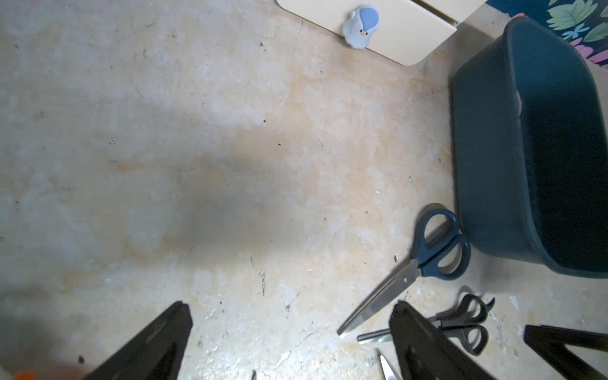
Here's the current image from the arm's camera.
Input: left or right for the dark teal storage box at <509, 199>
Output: right
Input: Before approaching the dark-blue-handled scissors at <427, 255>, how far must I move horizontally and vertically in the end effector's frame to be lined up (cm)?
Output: right 13 centimeters; down 6 centimeters
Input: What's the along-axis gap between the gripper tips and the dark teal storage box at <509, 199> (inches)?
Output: about 4 inches
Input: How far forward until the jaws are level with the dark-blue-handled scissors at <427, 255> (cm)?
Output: about 9 centimeters
